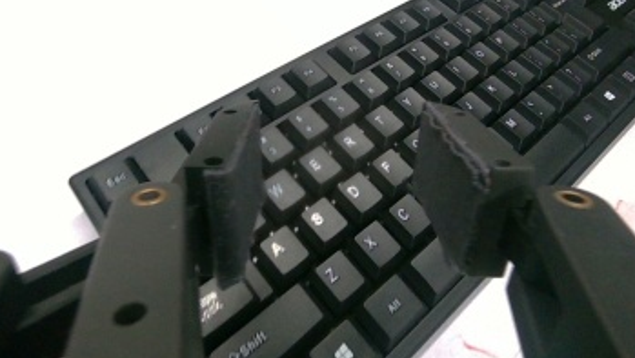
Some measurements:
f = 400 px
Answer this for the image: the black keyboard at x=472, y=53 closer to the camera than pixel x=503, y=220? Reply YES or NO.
NO
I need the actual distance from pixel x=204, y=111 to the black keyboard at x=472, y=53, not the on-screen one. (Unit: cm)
Estimated: 13.7 cm.
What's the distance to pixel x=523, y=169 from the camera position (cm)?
7.9 cm, roughly.
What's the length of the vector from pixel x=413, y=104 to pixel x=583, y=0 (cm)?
approx 15.8 cm
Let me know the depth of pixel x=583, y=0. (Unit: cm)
The depth is 24.4 cm.
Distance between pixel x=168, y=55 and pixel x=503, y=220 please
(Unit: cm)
They're about 18.5 cm apart.
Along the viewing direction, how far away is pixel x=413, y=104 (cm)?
Pixel x=413, y=104 sits about 18.0 cm away.
